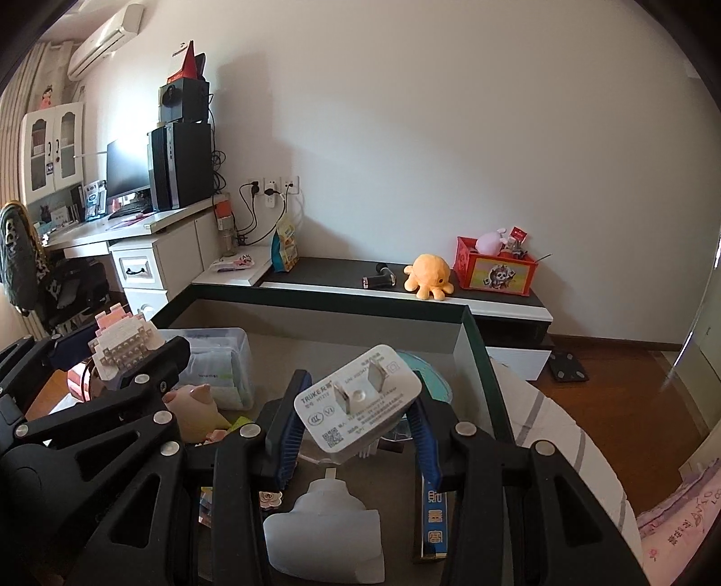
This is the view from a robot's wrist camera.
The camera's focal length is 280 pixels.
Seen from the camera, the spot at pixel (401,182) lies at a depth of 108.3 centimeters.
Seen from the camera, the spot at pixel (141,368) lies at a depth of 9.3 centimeters.
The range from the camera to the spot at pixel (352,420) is 8.5 centimeters.
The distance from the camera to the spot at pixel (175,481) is 5.0 centimeters.
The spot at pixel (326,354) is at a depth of 25.5 centimeters.
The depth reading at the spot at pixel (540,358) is 97.6 centimeters.
